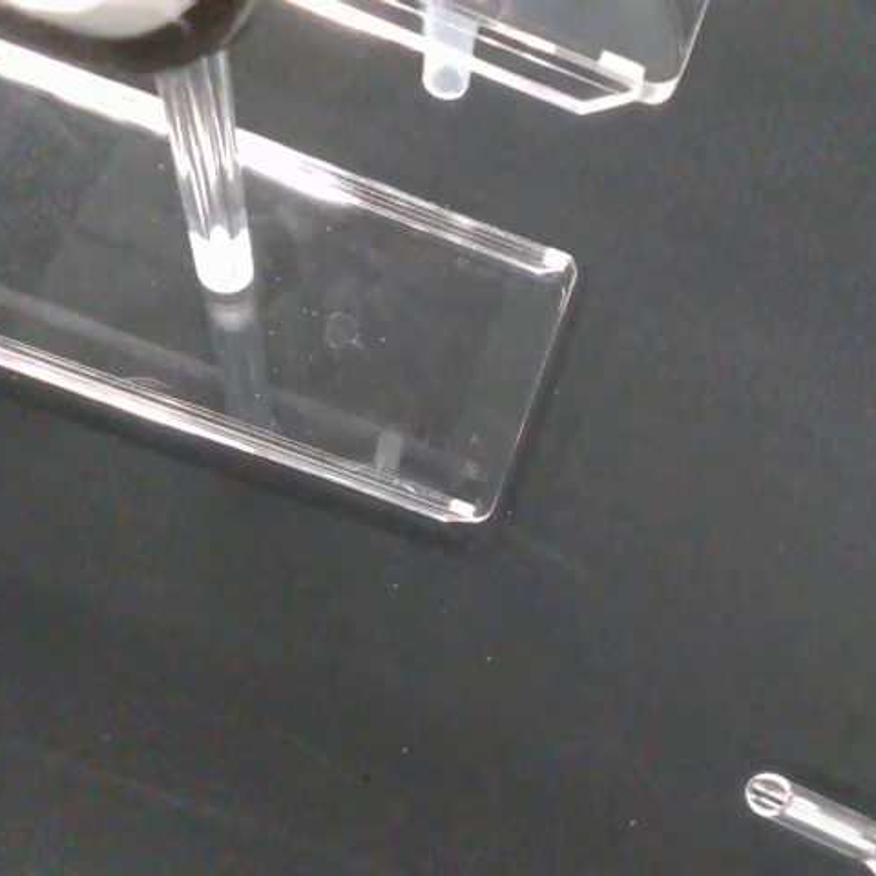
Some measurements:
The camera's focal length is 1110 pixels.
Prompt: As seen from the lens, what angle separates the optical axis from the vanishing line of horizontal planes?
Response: 68°

